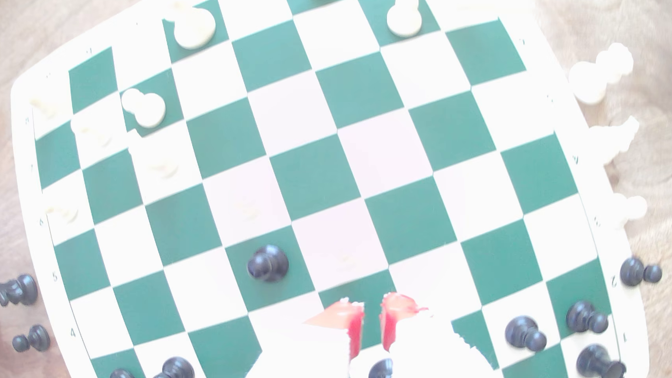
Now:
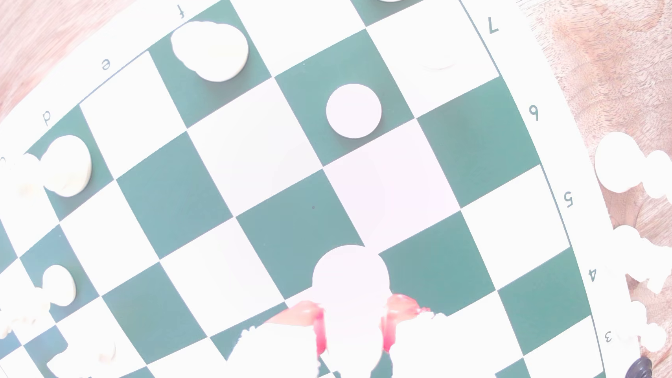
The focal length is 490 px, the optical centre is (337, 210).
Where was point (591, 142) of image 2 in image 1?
[565, 66]
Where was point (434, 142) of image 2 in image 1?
[458, 46]
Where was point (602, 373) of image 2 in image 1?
[597, 260]
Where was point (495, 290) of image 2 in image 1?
[499, 151]
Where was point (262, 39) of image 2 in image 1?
out of view
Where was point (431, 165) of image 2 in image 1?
[455, 58]
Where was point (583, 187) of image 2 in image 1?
[561, 94]
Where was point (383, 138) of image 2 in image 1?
[425, 38]
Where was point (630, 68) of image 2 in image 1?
[593, 30]
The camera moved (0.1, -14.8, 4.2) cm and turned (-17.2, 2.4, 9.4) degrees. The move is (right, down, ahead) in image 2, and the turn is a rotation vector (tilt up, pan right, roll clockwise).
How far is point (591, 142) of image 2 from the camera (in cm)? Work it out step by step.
In image 1: (565, 66)
Lens distortion: too large to triangulate
Depth by eye ≈ 17.3 cm
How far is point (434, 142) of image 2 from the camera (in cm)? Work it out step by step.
In image 1: (458, 46)
Lens distortion: too large to triangulate
Depth by eye ≈ 17.4 cm
